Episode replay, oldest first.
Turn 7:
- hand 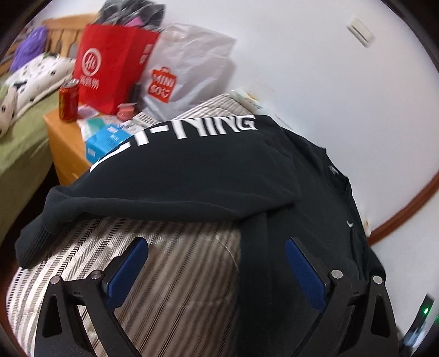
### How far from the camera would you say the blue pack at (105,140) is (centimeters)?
27.0 centimeters

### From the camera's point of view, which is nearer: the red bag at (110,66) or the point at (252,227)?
The point at (252,227)

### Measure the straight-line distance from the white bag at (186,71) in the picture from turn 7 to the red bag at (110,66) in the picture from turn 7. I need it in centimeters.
20.2 centimeters

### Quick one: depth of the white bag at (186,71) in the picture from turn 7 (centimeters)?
33.9 centimeters

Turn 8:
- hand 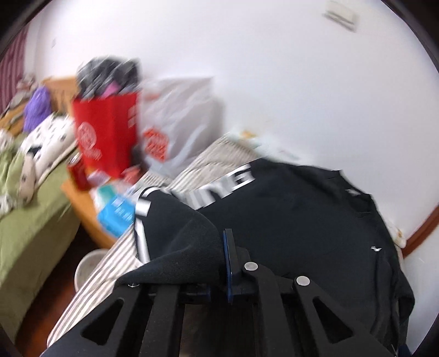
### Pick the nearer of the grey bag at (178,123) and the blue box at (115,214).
The blue box

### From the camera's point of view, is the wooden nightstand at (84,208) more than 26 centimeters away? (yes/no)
Yes

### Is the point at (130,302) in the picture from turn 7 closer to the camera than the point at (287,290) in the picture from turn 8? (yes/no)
No

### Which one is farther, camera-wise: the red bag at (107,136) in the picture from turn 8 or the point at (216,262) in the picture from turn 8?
The red bag at (107,136) in the picture from turn 8

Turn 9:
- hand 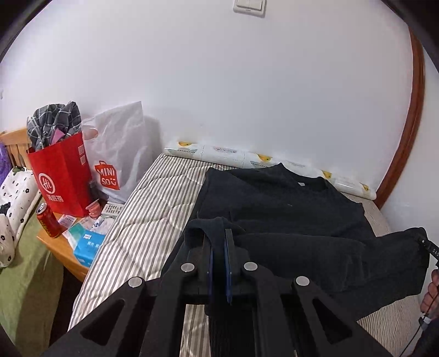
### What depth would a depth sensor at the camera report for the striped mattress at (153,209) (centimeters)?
32.3 centimeters

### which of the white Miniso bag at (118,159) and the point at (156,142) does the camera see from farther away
The point at (156,142)

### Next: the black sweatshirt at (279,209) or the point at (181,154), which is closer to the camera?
The black sweatshirt at (279,209)

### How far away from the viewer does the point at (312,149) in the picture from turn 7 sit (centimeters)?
44.3 centimeters

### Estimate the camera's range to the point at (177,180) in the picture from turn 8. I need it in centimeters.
31.6 centimeters

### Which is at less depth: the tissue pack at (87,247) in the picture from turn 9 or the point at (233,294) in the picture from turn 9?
The point at (233,294) in the picture from turn 9

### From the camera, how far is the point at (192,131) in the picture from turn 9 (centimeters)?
48.4 centimeters

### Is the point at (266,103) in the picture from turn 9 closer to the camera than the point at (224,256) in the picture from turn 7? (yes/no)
No

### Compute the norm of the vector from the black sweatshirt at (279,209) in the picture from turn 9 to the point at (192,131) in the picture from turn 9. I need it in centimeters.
33.0 centimeters

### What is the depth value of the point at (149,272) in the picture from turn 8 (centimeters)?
6.9 centimeters

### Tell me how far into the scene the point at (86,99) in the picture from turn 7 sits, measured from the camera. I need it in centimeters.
32.8 centimeters

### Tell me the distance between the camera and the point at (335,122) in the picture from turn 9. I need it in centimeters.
40.1 centimeters

